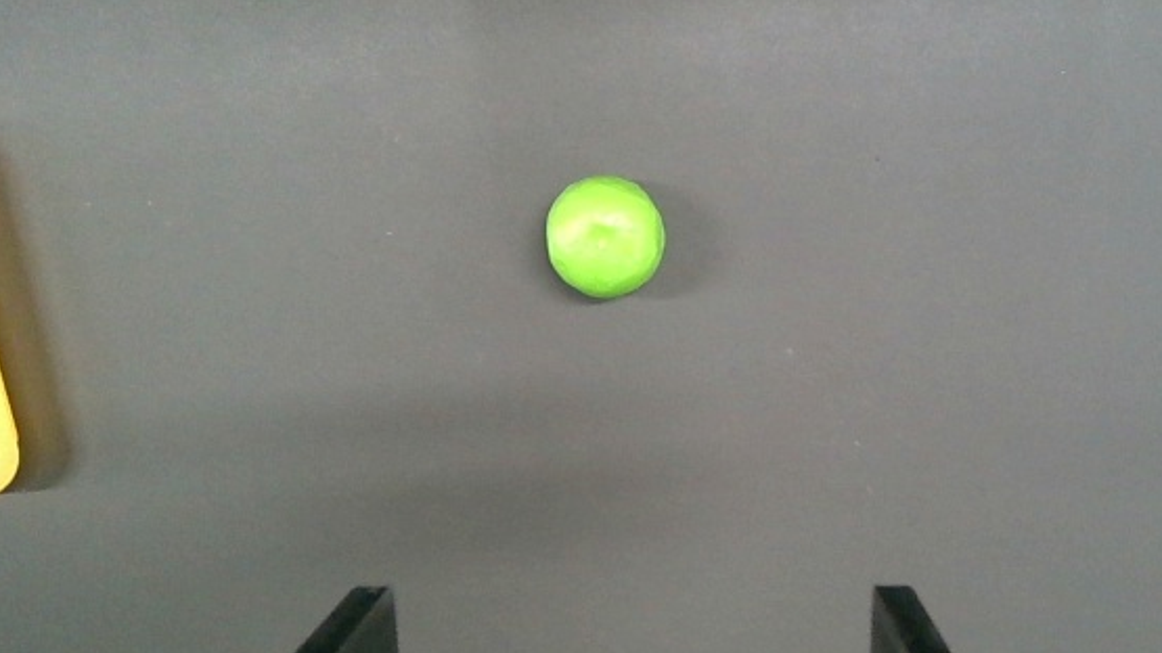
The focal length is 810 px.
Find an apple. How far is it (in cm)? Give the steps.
Position in the image: (606, 237)
Opposite edges: (605, 176), (605, 300)
Span in the image = 300 − 176 = 124 px
Real span ≈ 7.7 cm
Depth = focal length × real span ÷ span in the image = 810 × 7.7 ÷ 124 = 50.3 cm
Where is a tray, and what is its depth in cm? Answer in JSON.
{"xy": [3, 421], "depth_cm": 56.4}
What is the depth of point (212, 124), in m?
0.544
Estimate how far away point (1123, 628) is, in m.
0.630
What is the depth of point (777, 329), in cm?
57.6
